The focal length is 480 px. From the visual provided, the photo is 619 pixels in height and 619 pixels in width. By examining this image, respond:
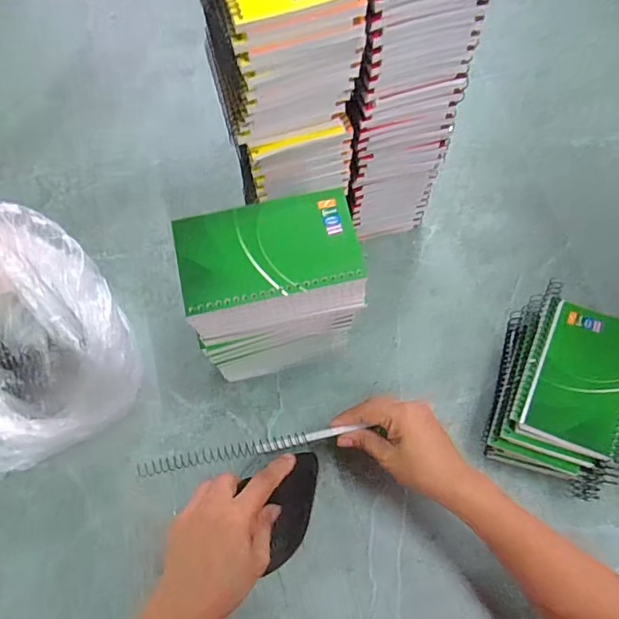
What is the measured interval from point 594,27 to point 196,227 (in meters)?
0.725

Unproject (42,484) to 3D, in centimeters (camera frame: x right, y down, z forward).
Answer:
(-28.0, 18.6, 47.5)

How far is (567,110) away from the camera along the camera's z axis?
693 mm

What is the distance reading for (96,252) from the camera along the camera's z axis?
617 mm

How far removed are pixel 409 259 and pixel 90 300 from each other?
1.175 feet

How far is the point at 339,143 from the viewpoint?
0.451 m

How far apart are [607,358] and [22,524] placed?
0.588 metres

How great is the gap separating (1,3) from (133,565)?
89.1 cm

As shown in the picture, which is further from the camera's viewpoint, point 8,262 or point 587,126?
point 587,126

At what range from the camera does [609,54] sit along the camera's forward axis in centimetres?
74.5

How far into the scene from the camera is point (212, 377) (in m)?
0.522

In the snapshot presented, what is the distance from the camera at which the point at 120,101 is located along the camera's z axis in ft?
2.438

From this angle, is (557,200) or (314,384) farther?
(557,200)

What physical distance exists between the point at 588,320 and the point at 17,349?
1.949 feet

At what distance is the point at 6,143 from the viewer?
28.32 inches

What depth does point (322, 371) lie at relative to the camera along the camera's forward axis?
515 millimetres

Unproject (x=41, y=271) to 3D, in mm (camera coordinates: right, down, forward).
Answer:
(-287, -34, 529)

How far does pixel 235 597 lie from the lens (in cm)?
29.2

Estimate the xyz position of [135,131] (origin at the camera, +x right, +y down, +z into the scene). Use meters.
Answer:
(-0.239, -0.233, 0.713)

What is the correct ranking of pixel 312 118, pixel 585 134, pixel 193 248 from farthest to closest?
pixel 585 134, pixel 312 118, pixel 193 248

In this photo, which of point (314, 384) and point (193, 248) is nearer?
point (193, 248)

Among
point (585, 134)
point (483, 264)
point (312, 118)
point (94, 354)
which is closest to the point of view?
point (312, 118)

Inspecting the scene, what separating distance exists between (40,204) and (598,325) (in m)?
0.669
